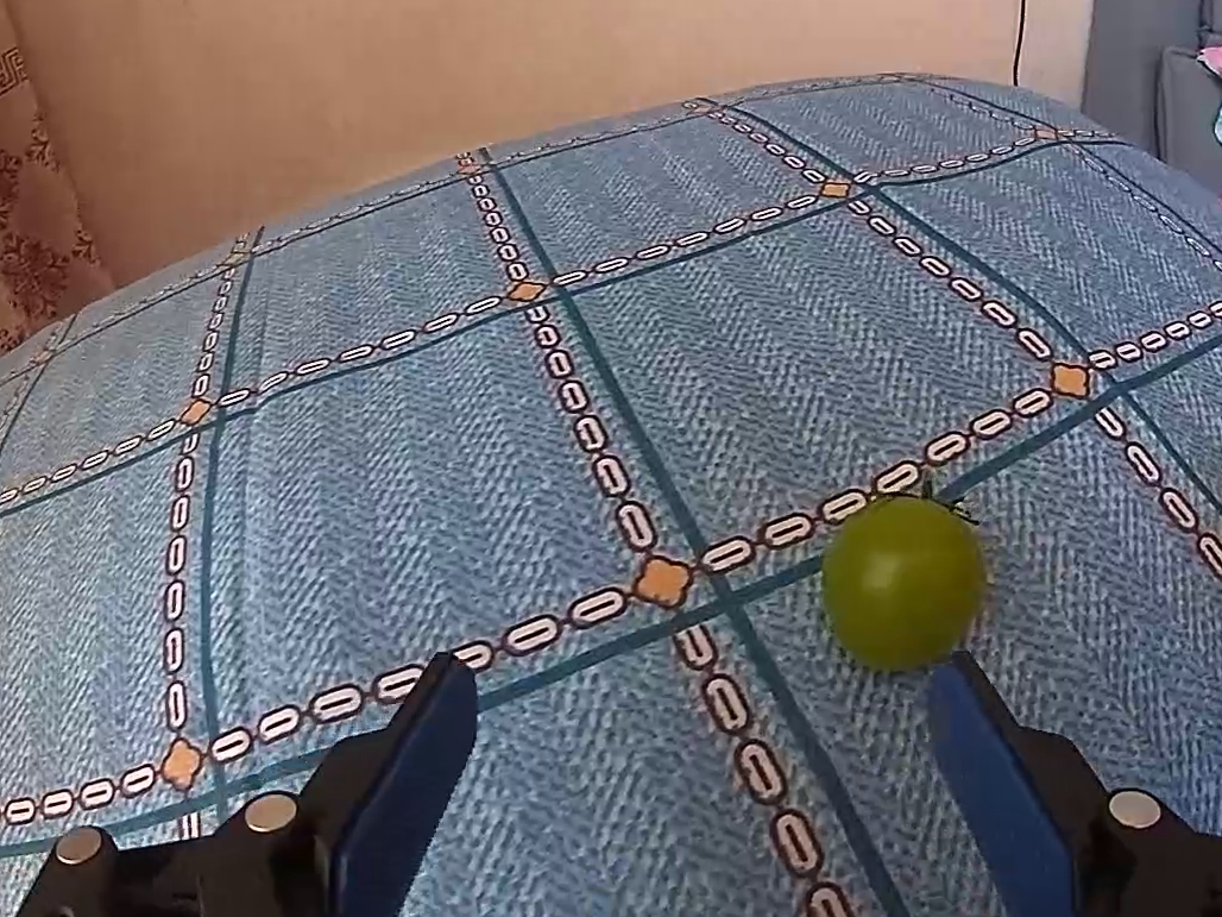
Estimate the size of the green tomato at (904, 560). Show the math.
True size ≈ 3.4 cm
Edge pixels: (904, 496), (904, 672)
Size in pixels = 672 − 496 = 176 px
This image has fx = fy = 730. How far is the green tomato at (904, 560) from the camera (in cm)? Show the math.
Depth = focal length × true size ÷ size in pixels = 730 × 3.4 ÷ 176 = 14.1 cm
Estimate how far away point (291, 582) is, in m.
0.16
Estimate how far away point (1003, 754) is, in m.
0.09
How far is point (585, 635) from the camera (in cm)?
15.4
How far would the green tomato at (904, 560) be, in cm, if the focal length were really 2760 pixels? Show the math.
Depth = focal length × true size ÷ size in pixels = 2760 × 3.4 ÷ 176 = 53.3 cm
